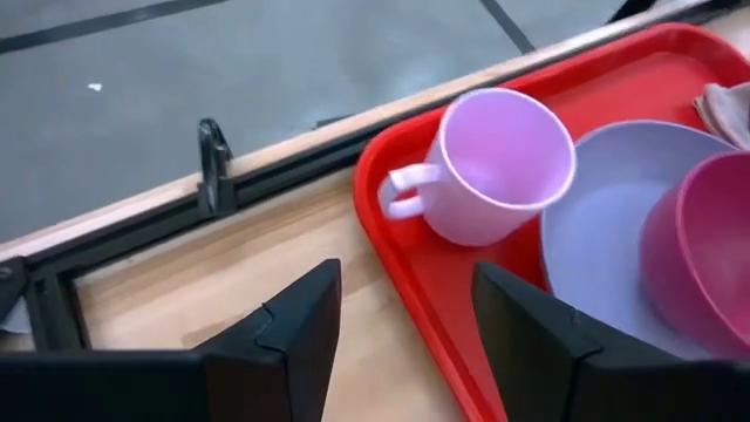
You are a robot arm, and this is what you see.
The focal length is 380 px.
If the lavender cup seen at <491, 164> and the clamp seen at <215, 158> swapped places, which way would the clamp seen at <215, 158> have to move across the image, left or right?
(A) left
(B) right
B

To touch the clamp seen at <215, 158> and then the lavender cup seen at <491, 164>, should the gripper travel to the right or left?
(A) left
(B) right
B

